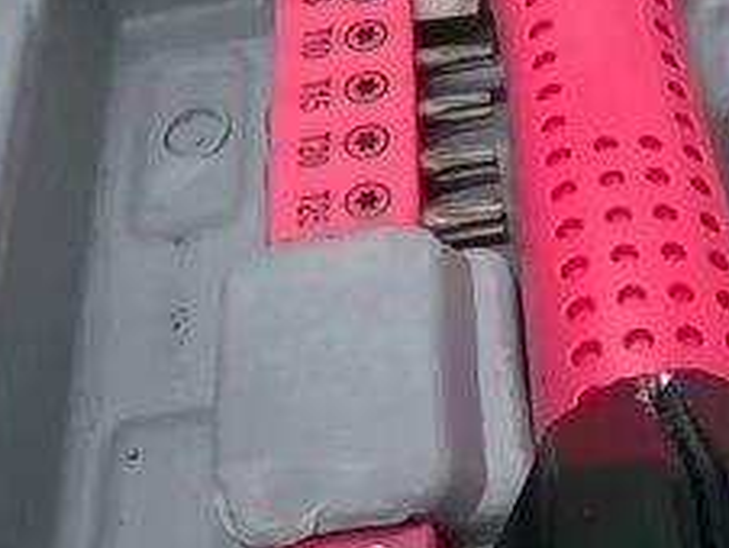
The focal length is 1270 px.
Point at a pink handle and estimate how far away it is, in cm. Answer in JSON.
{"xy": [630, 246], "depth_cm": 12.0}
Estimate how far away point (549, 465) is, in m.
0.082
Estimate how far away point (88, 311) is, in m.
0.140
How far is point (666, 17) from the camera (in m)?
0.137
